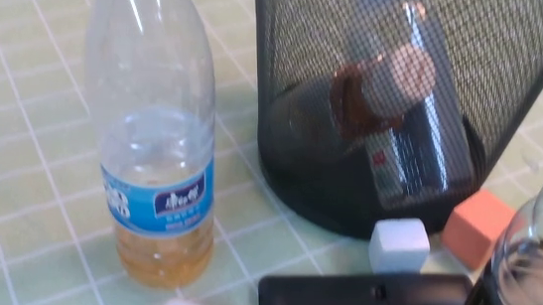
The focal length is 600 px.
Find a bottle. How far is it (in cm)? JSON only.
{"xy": [149, 76], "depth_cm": 27.5}
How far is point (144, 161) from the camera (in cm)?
30.7
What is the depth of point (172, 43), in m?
0.270
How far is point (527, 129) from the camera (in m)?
0.532
